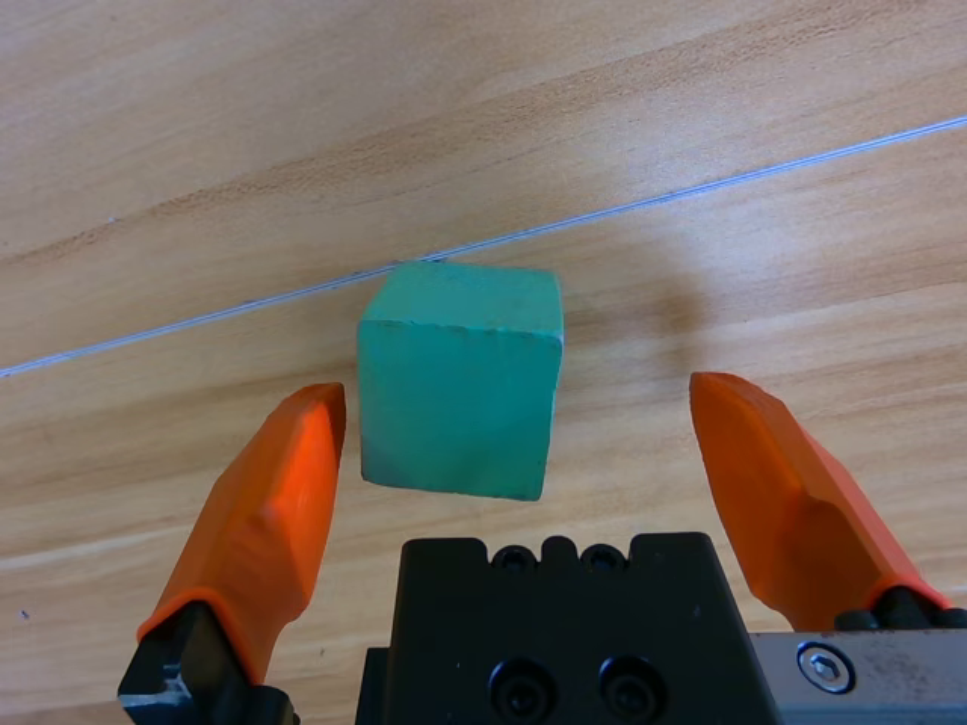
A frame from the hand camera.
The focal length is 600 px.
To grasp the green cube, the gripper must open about 0.04 metres.
